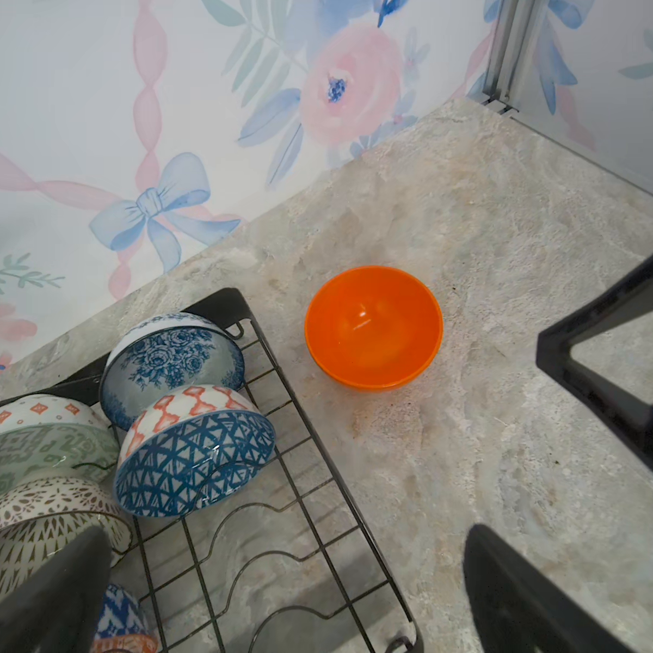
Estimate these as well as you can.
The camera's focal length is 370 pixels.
If an object at the centre and the blue floral bowl at (171, 356) were listed from left to right, would the blue floral bowl at (171, 356) be listed before or after the centre object? Answer in JSON. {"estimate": "before"}
If the brown-patterned bowl at (22, 537) swapped spots with whatever lies at the centre of the frame, would the brown-patterned bowl at (22, 537) head right or left? Answer in JSON. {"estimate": "right"}
Would panning the wrist camera slightly right bring the green-patterned bowl at (27, 458) nearer the image centre? Answer in JSON. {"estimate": "no"}
